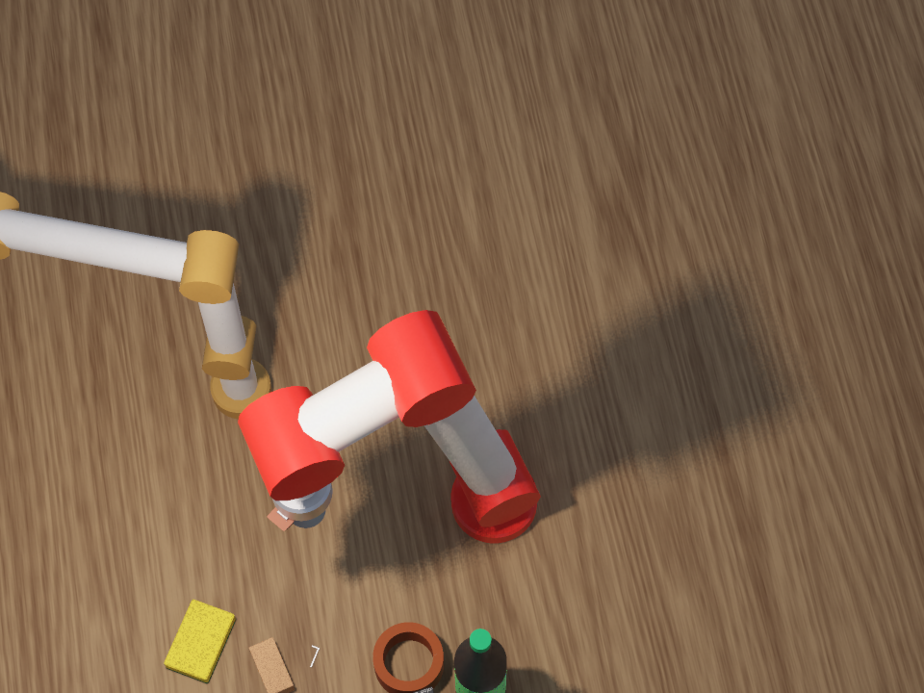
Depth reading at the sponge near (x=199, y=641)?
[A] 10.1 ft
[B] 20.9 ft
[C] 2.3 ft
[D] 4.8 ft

A

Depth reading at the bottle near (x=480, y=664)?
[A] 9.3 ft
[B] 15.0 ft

A

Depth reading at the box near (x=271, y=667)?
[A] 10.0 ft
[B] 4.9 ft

A

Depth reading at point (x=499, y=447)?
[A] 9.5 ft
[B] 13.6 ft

A

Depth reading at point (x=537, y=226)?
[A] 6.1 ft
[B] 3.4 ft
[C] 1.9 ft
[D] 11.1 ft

D

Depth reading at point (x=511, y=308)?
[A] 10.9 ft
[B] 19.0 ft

A

